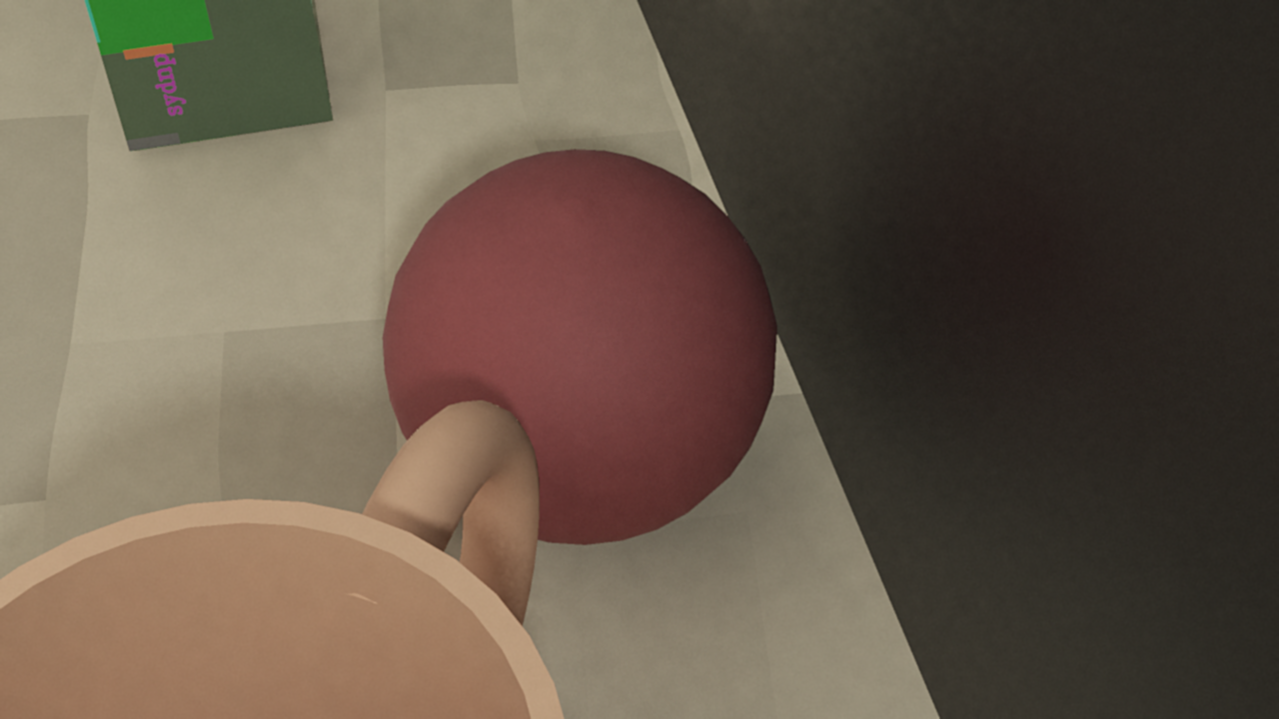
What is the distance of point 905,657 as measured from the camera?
0.896ft

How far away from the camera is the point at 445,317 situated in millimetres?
253

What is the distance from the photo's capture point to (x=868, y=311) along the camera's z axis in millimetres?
259

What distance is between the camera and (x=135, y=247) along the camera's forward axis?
330 millimetres

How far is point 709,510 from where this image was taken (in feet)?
0.954

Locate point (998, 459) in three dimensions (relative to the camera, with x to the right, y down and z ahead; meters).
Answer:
(0.041, 0.012, 0.219)

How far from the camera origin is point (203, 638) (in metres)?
0.210

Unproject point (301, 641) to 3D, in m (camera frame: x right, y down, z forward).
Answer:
(-0.038, 0.031, 0.212)

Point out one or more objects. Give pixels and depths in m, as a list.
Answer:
- ball (591, 335): 0.247 m

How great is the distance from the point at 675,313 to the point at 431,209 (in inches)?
3.79

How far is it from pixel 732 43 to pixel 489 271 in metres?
0.073

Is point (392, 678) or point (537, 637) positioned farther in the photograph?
point (537, 637)

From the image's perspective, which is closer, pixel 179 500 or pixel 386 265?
pixel 179 500

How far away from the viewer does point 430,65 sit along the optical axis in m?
0.360

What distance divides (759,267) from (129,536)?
0.108m

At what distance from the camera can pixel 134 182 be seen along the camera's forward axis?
34.1cm

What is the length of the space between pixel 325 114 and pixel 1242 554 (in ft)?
0.733

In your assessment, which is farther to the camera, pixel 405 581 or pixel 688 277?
pixel 688 277
